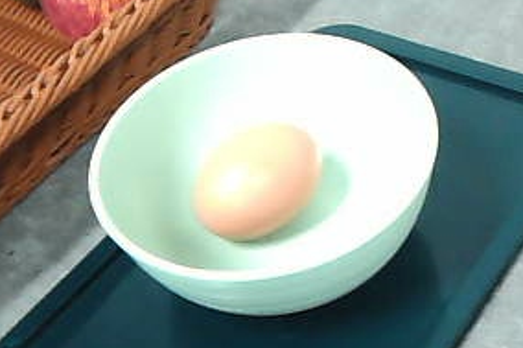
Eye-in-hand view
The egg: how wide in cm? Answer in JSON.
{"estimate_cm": 5.8}
